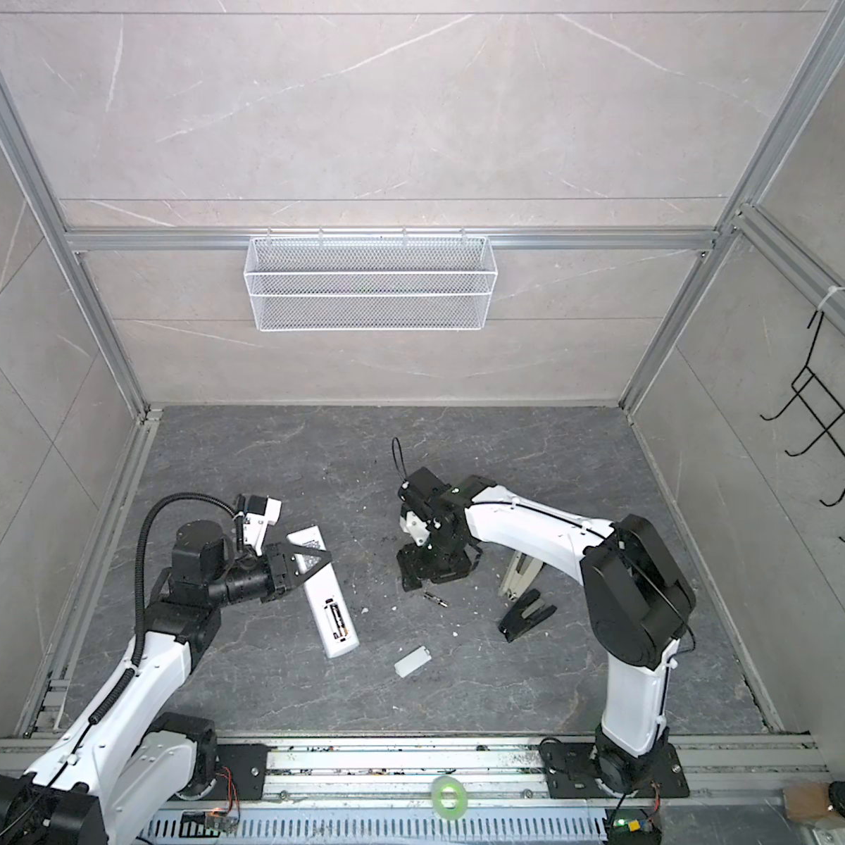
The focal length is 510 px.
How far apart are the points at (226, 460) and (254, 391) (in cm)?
19.8
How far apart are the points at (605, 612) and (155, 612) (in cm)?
49.7
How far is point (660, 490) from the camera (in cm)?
113.1
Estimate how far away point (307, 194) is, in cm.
88.7
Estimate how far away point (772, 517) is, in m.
0.85
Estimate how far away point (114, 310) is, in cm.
107.1
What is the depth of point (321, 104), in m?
0.78
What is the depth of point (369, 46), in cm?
72.2
